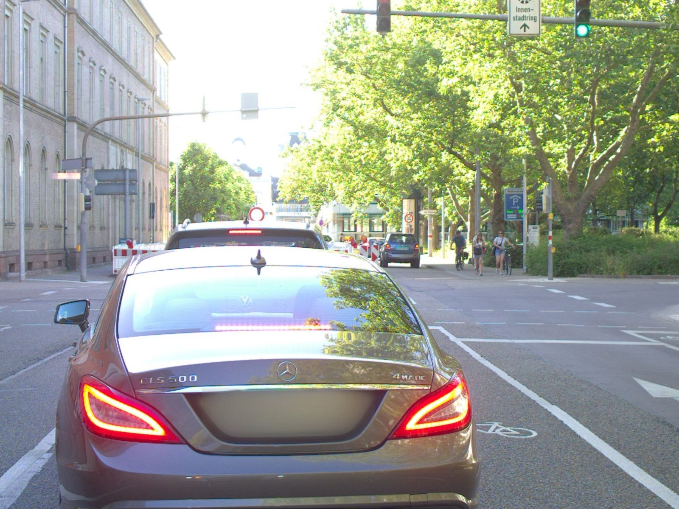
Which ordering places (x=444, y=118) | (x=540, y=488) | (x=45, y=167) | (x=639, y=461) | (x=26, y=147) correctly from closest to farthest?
(x=540, y=488) < (x=639, y=461) < (x=26, y=147) < (x=45, y=167) < (x=444, y=118)

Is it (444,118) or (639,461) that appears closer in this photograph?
(639,461)

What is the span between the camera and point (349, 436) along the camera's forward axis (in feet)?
18.7

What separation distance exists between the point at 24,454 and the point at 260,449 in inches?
194

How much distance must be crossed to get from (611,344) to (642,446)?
10194mm

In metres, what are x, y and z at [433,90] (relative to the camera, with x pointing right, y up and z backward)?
(4.25, 7.34, -65.75)

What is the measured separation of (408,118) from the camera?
6843 cm

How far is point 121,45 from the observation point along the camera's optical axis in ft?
216

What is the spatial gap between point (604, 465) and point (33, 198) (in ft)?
120

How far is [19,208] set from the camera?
45745 mm

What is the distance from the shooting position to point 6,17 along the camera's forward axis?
144ft

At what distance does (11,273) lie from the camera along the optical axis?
145 ft

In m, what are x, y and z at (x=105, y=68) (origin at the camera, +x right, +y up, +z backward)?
(-10.07, 7.93, -62.35)

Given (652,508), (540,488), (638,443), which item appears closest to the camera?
(652,508)

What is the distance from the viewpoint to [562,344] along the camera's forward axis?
20.7 metres

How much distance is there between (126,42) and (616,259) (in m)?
29.0

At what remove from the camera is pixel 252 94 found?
157ft

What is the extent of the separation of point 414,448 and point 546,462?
14.0 feet

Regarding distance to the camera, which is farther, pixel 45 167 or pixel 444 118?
pixel 444 118

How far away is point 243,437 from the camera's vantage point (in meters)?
5.68

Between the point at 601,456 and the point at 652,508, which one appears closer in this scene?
the point at 652,508

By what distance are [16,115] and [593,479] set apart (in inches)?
1477

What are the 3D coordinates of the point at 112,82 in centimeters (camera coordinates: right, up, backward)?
(-995, 751, -6350)
